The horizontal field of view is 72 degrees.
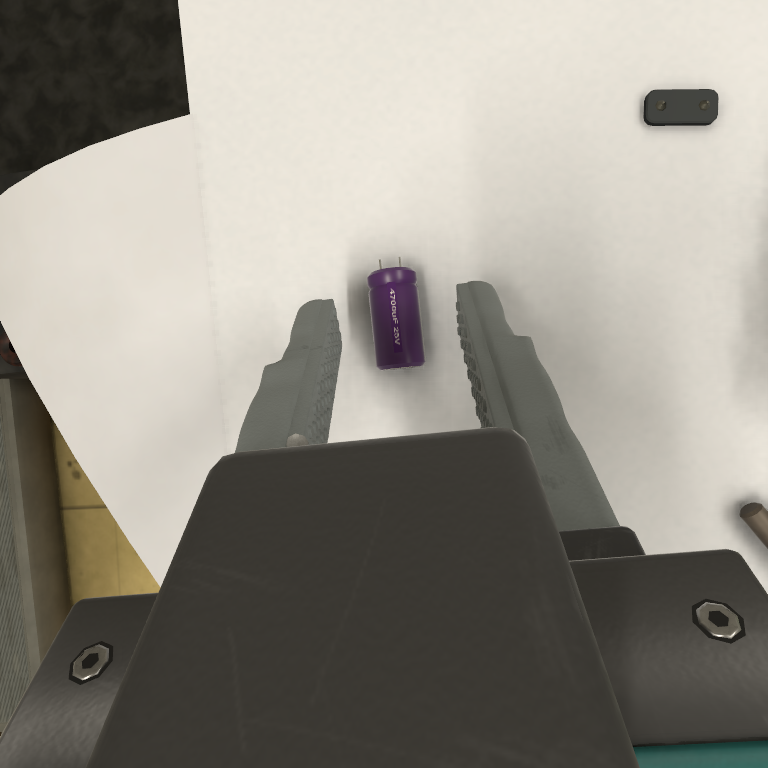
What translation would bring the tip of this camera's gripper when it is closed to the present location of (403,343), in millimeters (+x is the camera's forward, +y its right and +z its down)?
(16, 3, 8)

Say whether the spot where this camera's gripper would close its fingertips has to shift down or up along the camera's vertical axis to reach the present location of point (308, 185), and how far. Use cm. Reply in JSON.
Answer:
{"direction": "up", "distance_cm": 5.5}

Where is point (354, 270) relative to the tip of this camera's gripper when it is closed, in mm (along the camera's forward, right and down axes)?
(36, -15, -22)

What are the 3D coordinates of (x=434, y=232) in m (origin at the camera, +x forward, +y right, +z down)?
(0.200, 0.019, -0.057)

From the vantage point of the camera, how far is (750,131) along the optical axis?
0.19 meters

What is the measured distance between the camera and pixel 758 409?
0.628 feet

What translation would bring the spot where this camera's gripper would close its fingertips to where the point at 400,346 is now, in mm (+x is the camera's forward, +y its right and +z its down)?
(16, 2, 9)

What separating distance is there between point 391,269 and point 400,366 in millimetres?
34

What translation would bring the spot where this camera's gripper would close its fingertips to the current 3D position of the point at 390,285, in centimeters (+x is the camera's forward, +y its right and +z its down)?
(1.6, -0.2, -1.2)

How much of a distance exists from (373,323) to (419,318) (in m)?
0.02

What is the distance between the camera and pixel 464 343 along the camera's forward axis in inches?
5.66

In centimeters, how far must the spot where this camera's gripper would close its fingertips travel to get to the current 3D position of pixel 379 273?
2.5

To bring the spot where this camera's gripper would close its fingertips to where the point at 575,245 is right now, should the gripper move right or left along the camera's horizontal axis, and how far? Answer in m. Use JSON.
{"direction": "right", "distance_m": 0.067}

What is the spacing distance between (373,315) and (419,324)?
1.7cm

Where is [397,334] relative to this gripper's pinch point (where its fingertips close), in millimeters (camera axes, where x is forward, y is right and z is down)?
(16, 0, 5)

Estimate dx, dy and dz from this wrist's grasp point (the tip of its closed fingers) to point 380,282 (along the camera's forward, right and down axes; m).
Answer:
(0.018, -0.005, -0.014)

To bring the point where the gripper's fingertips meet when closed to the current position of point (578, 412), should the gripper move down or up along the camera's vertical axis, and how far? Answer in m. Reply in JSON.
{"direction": "down", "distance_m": 0.032}

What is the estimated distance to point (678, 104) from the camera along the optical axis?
19.0cm

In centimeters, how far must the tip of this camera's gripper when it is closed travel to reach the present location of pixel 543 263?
6.7

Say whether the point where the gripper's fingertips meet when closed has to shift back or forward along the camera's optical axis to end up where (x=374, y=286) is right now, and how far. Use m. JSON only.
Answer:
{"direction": "forward", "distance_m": 0.020}
